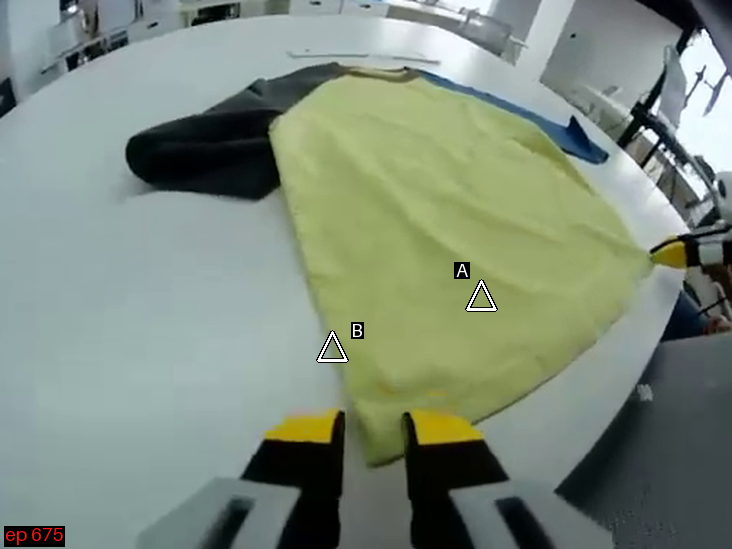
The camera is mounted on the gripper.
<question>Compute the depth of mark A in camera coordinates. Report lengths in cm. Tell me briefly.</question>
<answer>Looks like 16.9 cm.</answer>
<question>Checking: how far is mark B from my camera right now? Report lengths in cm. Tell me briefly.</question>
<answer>Maybe 13.9 cm.</answer>
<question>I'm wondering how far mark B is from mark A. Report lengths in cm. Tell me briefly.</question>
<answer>Best guess: 9.0 cm.</answer>
